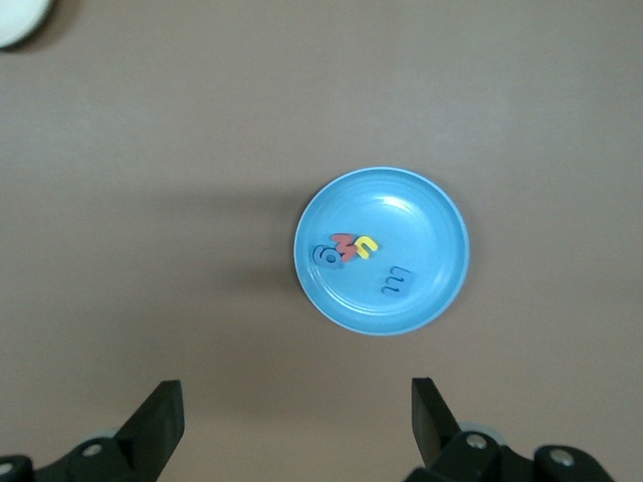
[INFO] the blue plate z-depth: 44.4 centimetres
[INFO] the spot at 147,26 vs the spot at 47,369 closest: The spot at 147,26
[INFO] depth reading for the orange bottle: Not in view
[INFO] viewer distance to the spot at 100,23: 44.8 centimetres
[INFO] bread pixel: Not in view
